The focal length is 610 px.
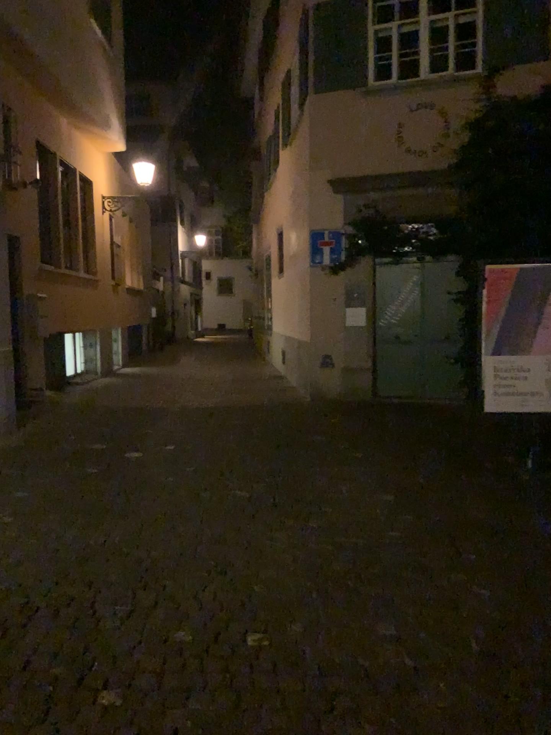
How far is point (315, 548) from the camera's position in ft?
12.9

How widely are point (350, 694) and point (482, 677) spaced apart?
60 centimetres

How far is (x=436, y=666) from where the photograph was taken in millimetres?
2738

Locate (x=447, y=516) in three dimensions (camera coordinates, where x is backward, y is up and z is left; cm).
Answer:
(-447, -115, -127)

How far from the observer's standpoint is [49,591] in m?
3.26

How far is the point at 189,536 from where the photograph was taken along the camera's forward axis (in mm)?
4070

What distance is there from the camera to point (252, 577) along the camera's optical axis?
11.6 ft

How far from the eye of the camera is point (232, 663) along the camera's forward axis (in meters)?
2.69

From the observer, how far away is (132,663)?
2662mm

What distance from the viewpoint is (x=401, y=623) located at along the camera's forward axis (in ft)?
10.2

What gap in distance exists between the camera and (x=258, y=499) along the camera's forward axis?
15.9 ft

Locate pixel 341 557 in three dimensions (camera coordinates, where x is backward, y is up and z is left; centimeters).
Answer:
(-383, -124, -42)

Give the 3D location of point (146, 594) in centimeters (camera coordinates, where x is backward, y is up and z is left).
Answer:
(-327, -126, 68)

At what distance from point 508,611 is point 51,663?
228 centimetres
